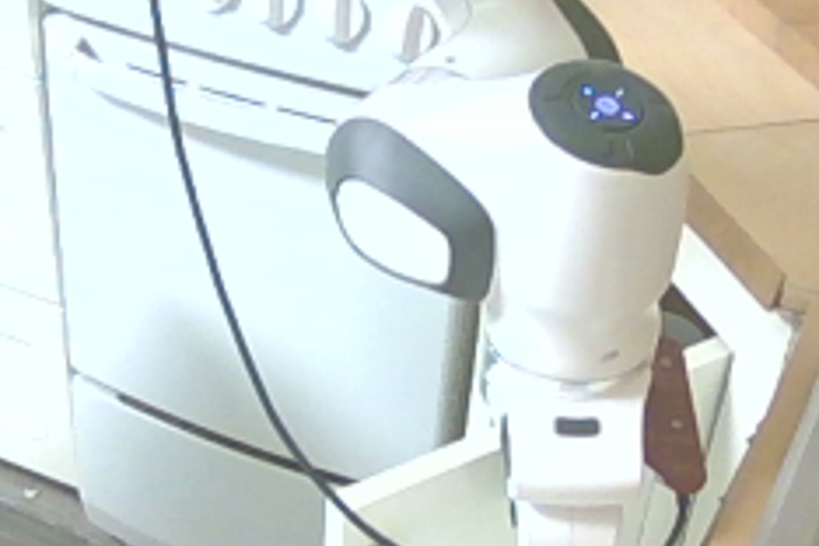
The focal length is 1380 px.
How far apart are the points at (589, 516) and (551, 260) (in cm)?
13.2
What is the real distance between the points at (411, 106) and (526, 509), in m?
0.200
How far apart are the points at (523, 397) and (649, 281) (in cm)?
8.7
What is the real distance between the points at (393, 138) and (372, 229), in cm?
4.7
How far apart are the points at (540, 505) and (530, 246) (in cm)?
13.1
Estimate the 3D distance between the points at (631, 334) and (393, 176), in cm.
13.5
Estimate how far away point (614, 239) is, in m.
0.599
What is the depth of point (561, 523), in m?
0.665
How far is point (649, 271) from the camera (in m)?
0.618
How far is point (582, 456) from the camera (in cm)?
65.4
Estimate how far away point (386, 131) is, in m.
0.640
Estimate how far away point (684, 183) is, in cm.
60.2
